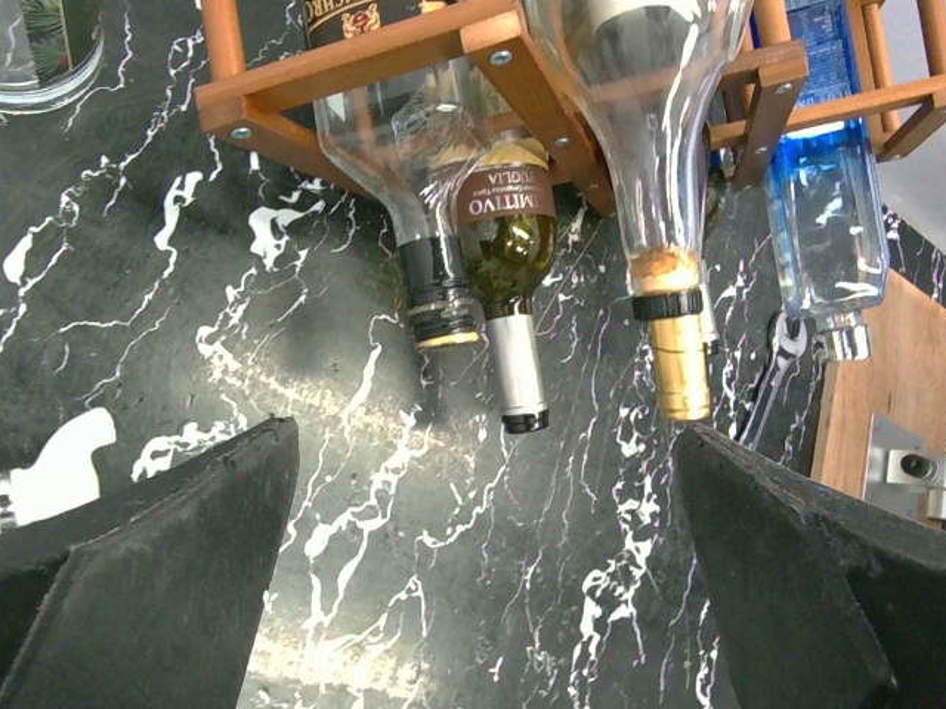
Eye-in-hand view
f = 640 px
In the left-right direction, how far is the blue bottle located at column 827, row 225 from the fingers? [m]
0.224 to the right
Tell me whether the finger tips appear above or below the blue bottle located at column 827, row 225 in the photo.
below
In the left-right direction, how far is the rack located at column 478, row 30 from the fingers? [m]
0.003 to the left
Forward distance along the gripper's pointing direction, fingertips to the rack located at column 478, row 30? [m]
0.135
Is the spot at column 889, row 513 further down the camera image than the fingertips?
yes
